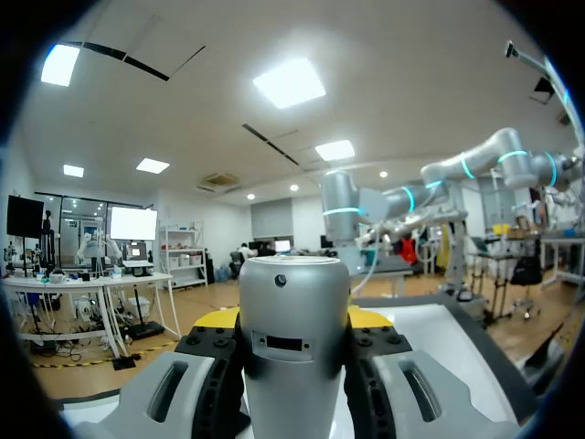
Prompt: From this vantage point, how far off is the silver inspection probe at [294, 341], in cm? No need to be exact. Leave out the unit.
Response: 7

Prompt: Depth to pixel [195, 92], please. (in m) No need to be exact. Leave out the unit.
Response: 1.53

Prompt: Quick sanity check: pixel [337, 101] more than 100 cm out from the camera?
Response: yes

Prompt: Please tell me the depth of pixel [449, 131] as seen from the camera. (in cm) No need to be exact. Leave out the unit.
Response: 220

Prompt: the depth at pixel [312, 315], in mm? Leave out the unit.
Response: 70

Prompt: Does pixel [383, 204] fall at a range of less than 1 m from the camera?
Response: yes

